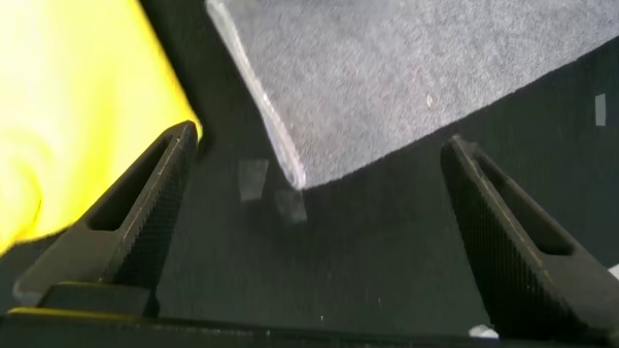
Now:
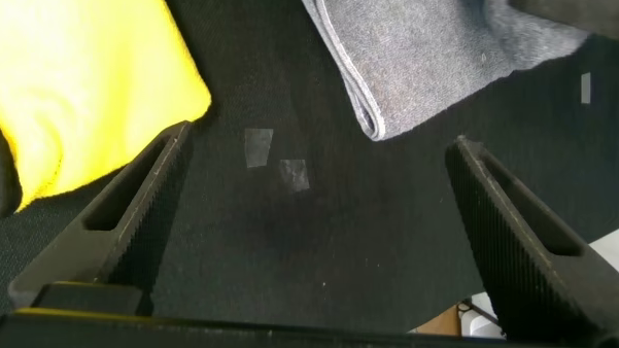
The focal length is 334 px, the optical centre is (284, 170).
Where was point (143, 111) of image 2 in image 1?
[129, 150]
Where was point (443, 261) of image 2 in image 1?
[449, 293]
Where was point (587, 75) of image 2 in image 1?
[602, 97]
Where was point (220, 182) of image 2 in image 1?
[213, 216]
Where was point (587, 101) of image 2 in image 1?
[602, 123]
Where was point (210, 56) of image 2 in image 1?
[202, 86]
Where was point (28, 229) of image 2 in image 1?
[12, 268]
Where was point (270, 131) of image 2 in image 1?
[266, 162]
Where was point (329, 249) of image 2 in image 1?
[328, 283]
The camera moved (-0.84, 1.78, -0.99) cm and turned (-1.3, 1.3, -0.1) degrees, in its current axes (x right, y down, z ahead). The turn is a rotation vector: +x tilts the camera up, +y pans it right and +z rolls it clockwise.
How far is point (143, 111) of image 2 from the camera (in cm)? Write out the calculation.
In image 1: (129, 150)
Lens distortion: small
Without the rotation = (129, 150) rotated by (1.3, -1.3, 0.1) degrees = (119, 142)
Parallax in y = 142 − 111 = 31 px
Pixels from centre = 142 − 170 = -28 px
Depth = (focal length × move down − pixels from centre × move ahead) / parallax = (334 × 1.78 − (-28) × (-0.99)) / 31 = (594.52 − 27.72) / 31 = 566.8 / 31 = 18.3 cm
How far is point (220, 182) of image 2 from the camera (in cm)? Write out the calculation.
In image 1: (213, 216)
Lens distortion: small
Without the rotation = (213, 216) rotated by (1.3, -1.3, 0.1) degrees = (205, 208)
Parallax in y = 208 − 182 = 26 px
Pixels from centre = 208 − 170 = 38 px
Depth = (focal length × move down − pixels from centre × move ahead) / parallax = (334 × 1.78 − 38 × (-0.99)) / 26 = (594.52 − (-37.62)) / 26 = 632.14 / 26 = 24.3 cm
